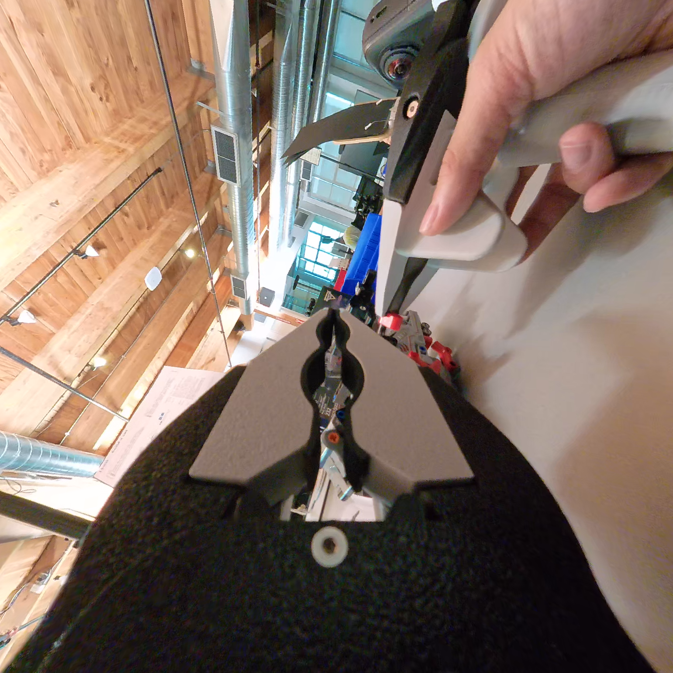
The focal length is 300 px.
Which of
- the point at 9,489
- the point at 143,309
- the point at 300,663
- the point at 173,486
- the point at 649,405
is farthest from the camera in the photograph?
the point at 143,309

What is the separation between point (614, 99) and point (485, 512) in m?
0.144

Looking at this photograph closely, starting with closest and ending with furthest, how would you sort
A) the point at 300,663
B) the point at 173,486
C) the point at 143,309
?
the point at 300,663
the point at 173,486
the point at 143,309

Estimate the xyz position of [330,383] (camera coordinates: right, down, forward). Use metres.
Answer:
(-0.010, 0.077, 0.478)

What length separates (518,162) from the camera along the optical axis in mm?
139

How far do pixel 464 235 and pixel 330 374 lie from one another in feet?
1.228

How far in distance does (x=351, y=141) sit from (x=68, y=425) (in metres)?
4.689

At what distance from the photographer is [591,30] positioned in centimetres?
9.5

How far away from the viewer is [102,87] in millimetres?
2708

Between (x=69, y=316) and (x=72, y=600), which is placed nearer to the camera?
(x=72, y=600)

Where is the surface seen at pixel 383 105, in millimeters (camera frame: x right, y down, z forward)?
(185, -907, 1192)

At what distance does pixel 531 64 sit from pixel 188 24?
5032 mm

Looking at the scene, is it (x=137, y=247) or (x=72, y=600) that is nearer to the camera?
(x=72, y=600)

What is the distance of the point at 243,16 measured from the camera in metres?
2.939

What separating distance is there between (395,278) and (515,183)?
7.5 centimetres

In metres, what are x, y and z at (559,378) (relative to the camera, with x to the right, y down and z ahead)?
(0.101, 0.019, 0.136)

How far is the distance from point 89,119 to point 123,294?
167.3 cm

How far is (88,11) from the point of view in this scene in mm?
2396

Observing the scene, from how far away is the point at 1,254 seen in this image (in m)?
2.086

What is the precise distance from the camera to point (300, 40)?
194.81 inches

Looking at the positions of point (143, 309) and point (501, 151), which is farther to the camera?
point (143, 309)

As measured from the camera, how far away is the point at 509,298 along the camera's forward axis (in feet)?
0.649

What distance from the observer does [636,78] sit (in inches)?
4.04
